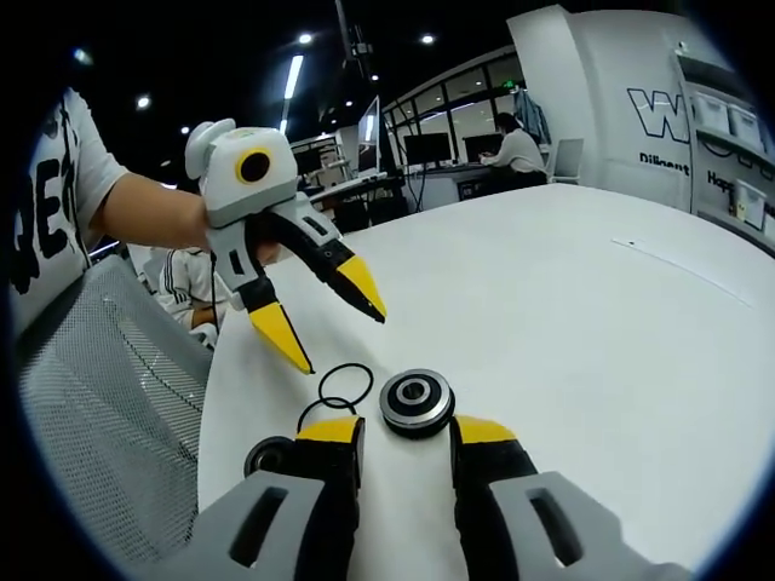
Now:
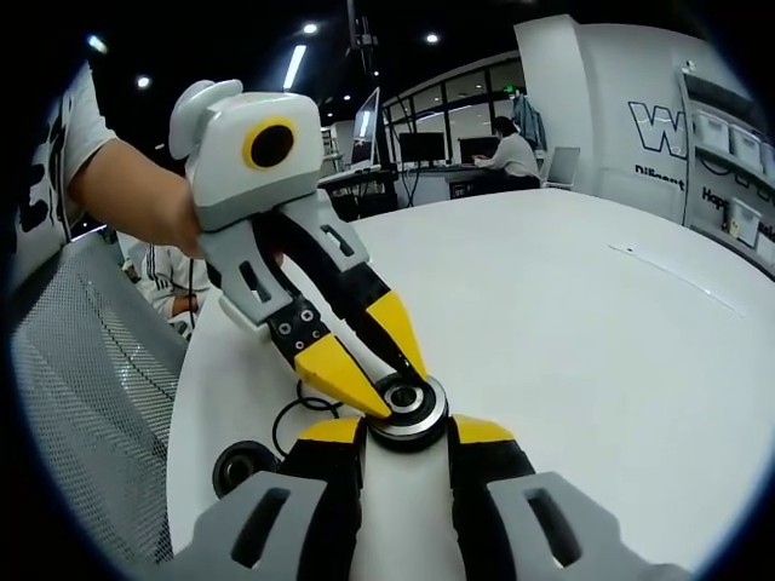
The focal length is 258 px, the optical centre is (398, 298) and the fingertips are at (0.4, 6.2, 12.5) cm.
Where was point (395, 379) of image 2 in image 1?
[407, 375]
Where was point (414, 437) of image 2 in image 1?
[423, 425]
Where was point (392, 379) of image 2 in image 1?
[405, 375]
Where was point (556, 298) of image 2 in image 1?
[556, 297]
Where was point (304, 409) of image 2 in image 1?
[325, 408]
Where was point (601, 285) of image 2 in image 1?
[601, 281]
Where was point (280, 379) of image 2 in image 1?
[302, 381]
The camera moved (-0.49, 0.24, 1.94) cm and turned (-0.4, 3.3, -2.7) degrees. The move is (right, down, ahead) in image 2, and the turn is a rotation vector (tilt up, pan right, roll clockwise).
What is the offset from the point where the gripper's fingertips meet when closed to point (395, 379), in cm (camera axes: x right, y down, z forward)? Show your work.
In image 1: (407, 375)
Lens distortion: small
Corrected for the turn = (407, 375) rotated by (0.4, -3.3, 2.7) degrees = (389, 373)
Shift in x = 389 − 395 = -6 px, too small to triangulate
Depth by eye ≈ 13.2 cm
Right of the camera ≈ -0.2 cm
Down from the camera ≈ 4.3 cm
Offset = (right, down, depth) − fingertips = (-0.2, 4.3, 13.2) − (0.4, 6.2, 12.5) = (-0.6, -1.9, 0.7) cm
Would the fingertips close on that exact spot? no
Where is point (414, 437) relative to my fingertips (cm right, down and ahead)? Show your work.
In image 1: (423, 425)
Lens distortion: too large to triangulate
Depth by eye ≈ 10.6 cm
Right of the camera ≈ 0.8 cm
Down from the camera ≈ 6.4 cm
Offset = (right, down, depth) − fingertips = (0.8, 6.4, 10.6) − (0.4, 6.2, 12.5) = (0.4, 0.2, -1.9) cm
Would the fingertips close on that exact spot? yes
